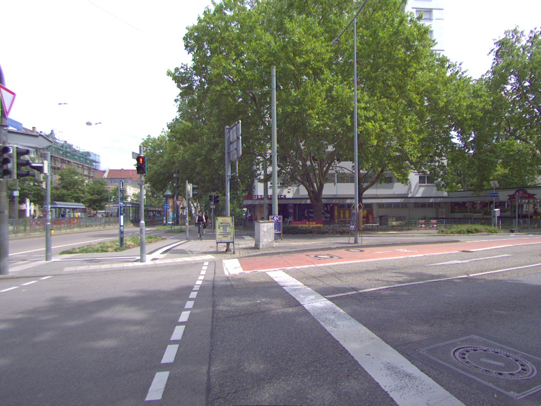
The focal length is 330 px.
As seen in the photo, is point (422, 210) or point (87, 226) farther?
point (422, 210)

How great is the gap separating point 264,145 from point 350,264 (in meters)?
27.4

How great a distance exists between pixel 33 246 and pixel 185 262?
11.0 metres

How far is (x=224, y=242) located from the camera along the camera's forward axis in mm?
11954

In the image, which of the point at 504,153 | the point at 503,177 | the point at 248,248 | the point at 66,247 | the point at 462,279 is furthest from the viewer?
the point at 503,177

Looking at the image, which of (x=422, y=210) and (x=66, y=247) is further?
(x=422, y=210)

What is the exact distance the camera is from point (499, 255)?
11.0 meters

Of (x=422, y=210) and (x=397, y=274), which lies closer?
(x=397, y=274)

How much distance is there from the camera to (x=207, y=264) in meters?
9.87

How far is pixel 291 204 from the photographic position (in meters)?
48.4

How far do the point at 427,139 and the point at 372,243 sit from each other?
2414 cm

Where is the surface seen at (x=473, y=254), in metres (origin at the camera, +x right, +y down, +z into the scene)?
(7.02, 1.70, 11.51)

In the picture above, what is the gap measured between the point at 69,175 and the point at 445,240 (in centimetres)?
7582

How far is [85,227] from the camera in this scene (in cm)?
3336

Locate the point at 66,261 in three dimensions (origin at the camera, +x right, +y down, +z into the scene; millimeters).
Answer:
(-6447, 1782, 10518)

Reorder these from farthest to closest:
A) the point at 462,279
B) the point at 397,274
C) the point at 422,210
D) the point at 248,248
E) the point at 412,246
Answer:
the point at 422,210
the point at 412,246
the point at 248,248
the point at 397,274
the point at 462,279

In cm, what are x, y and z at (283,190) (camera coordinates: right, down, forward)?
(174, -154, 4351)

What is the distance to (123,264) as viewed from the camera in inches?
381

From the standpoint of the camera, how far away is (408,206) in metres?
45.2

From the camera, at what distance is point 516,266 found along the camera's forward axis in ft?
28.4

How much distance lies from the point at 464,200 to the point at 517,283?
4358 centimetres

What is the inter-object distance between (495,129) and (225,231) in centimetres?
4277

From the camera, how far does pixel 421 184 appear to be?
45497 mm
